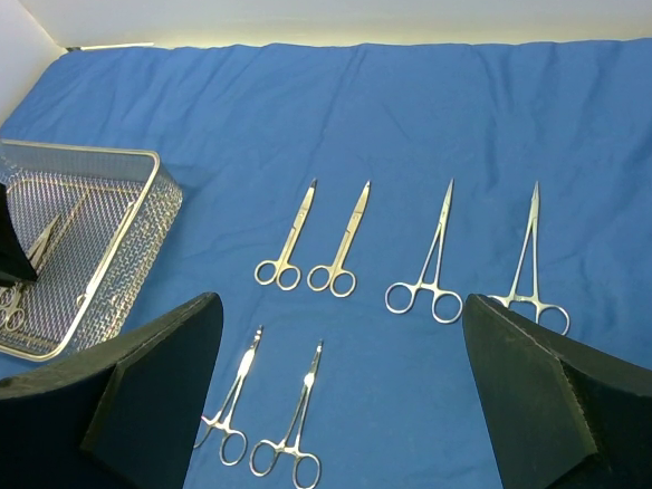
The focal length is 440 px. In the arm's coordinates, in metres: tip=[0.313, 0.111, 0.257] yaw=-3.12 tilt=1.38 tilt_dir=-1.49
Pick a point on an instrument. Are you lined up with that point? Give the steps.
Instrument: pixel (413, 287)
Spot straight below the gripper: (421, 407)
Error right in the image ≈ 0.001 m
Error up in the image ≈ 0.108 m
Image right, in the arm's axes = (cos(yaw), sin(yaw)) = (cos(-3.12), sin(-3.12)) = (-1.000, -0.022)
Image up, in the arm's axes = (-sin(yaw), cos(yaw)) = (0.022, -1.000)
Move = error right · image right + error up · image up = 0.001 · (-1.000, -0.022) + 0.108 · (0.022, -1.000) = (0.001, -0.108) m
New position = tip + move = (0.313, 0.111) + (0.001, -0.108) = (0.314, 0.003) m
Length of the move = √(0.001² + (-0.108)²) = 0.108 m
Lined up (within 0.02 m)? 0.108 ≥ 0.02, so no
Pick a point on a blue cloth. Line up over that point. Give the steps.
Blue cloth: pixel (596, 120)
Spot straight below the gripper: (421, 407)
Error right in the image ≈ 0.204 m
Error up in the image ≈ 0.274 m
Image right, in the arm's axes = (cos(yaw), sin(yaw)) = (cos(-3.12), sin(-3.12)) = (-1.000, -0.022)
Image up, in the arm's axes = (-sin(yaw), cos(yaw)) = (0.022, -1.000)
Move = error right · image right + error up · image up = 0.204 · (-1.000, -0.022) + 0.274 · (0.022, -1.000) = (-0.198, -0.278) m
New position = tip + move = (0.313, 0.111) + (-0.198, -0.278) = (0.115, -0.167) m
Length of the move = √((-0.198)² + (-0.278)²) = 0.341 m
Lined up before the move (within 0.02 m)? 0.341 ≥ 0.02, so no
